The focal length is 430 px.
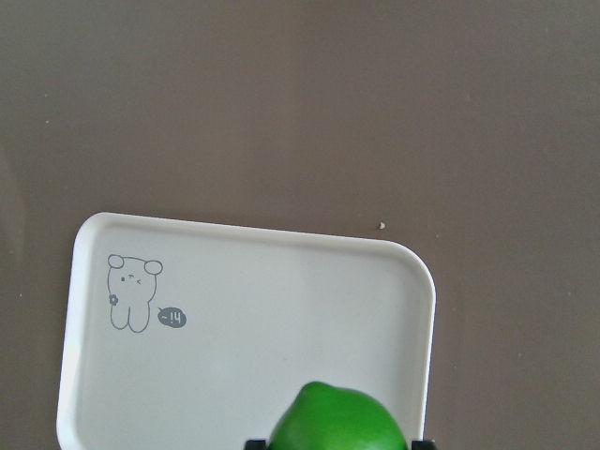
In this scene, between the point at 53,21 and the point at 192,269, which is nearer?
the point at 192,269

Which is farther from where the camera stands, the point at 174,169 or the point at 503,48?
the point at 174,169

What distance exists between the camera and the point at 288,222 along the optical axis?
320mm

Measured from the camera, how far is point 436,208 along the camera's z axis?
0.281m

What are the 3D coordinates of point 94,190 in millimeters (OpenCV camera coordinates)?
(-189, -30, 395)

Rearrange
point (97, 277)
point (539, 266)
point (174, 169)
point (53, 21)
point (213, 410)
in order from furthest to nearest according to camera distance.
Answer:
point (53, 21), point (97, 277), point (174, 169), point (213, 410), point (539, 266)

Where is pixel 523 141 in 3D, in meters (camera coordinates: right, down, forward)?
(0.136, -0.050, 0.264)

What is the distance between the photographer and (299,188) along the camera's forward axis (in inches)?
12.54

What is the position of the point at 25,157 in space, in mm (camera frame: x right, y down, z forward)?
(-275, -67, 432)

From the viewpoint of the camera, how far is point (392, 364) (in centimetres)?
28.5

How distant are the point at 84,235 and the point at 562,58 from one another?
0.385 m

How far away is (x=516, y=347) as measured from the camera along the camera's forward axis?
10.25 inches

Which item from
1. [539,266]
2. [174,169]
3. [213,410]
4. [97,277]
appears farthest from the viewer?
[97,277]

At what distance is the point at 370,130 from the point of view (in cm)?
30.0

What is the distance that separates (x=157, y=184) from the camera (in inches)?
14.48

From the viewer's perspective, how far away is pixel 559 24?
0.260m

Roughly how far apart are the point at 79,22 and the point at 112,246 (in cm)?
21.8

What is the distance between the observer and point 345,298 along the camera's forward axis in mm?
299

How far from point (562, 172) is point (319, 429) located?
8.25 inches

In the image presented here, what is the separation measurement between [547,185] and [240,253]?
21.2 centimetres

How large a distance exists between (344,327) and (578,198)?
0.540 feet

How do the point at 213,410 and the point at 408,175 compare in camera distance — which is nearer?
the point at 408,175

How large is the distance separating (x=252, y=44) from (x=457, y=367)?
0.906 ft
